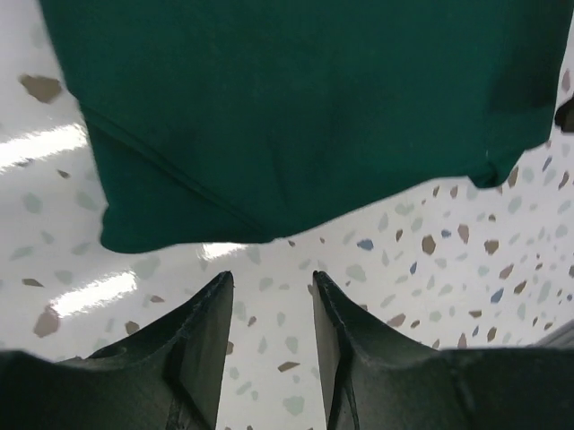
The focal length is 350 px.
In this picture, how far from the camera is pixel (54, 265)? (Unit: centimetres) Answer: 20.9 cm
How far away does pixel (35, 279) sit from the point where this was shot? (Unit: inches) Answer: 8.2 in
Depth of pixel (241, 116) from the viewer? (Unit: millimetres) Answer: 169 mm
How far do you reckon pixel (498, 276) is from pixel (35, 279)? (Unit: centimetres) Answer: 38.8 cm
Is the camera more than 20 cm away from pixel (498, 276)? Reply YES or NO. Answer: YES
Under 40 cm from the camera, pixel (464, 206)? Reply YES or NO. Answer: YES
